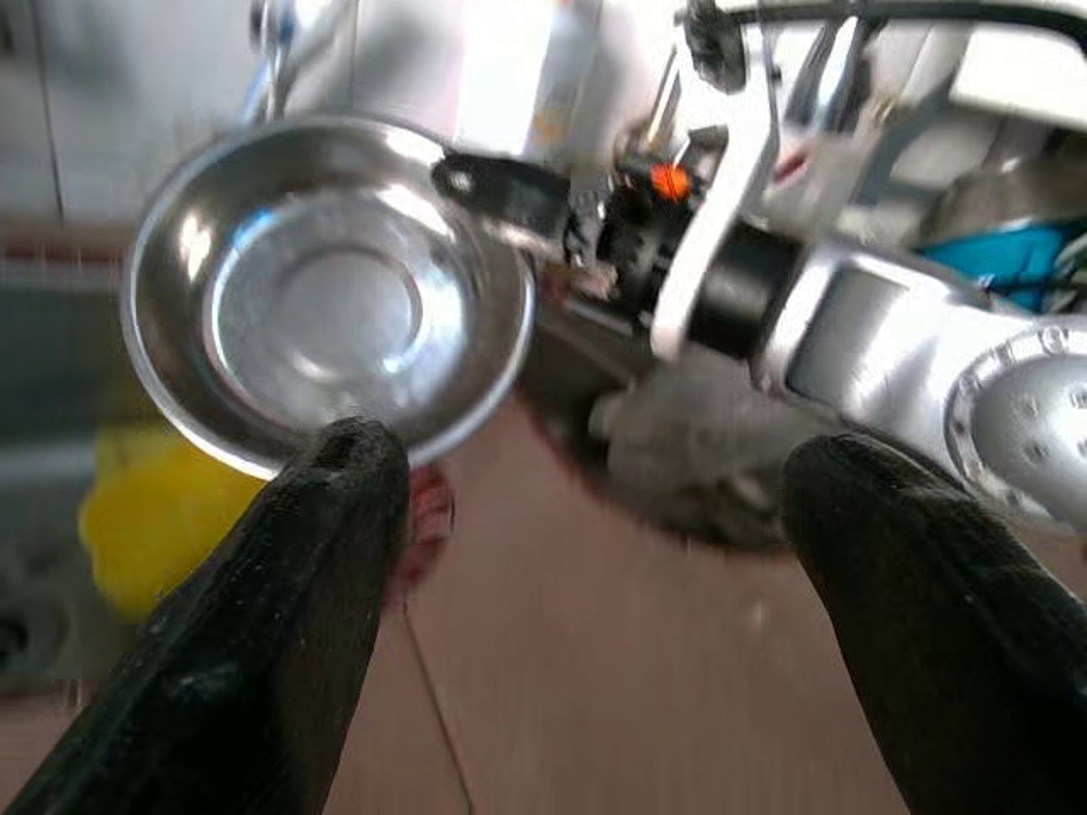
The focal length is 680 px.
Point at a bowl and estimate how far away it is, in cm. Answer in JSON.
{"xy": [303, 284], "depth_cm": 26.7}
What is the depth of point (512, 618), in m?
0.257
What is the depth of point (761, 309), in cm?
22.0
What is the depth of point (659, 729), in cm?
23.3
